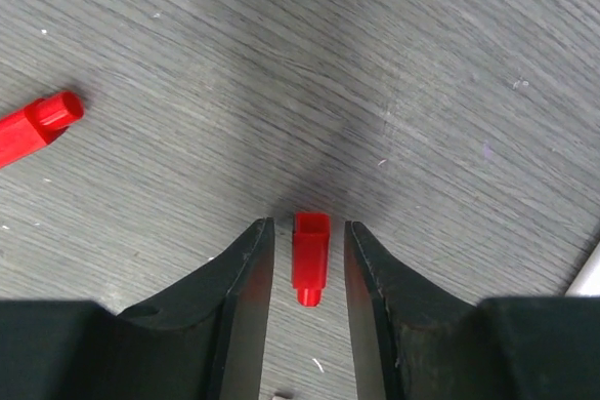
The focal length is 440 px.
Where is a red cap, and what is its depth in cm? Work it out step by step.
Pixel: (17, 134)
Endpoints: (15, 112), (35, 150)
Apparent span = sqrt((35 - 15)^2 + (150 - 112)^2) = 43 px
True span ≈ 1.2 cm
Distance = focal length * true span / apparent span = 440 * 1.2 / 43 = 12.3 cm
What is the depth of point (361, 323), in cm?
8.8
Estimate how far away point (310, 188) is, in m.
0.148
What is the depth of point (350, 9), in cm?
12.2
